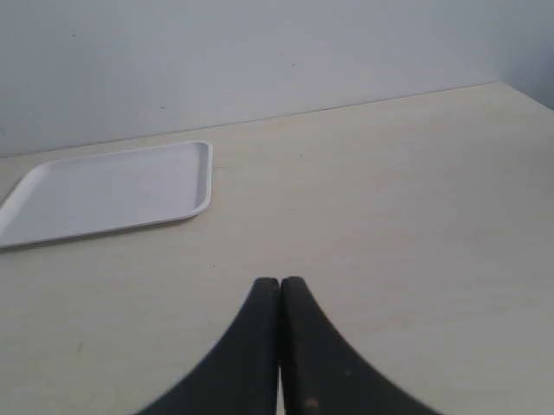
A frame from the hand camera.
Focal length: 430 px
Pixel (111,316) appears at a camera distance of three hundred seventy millimetres.
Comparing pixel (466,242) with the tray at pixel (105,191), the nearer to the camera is pixel (466,242).
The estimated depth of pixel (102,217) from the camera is four hundred ninety-eight millimetres.
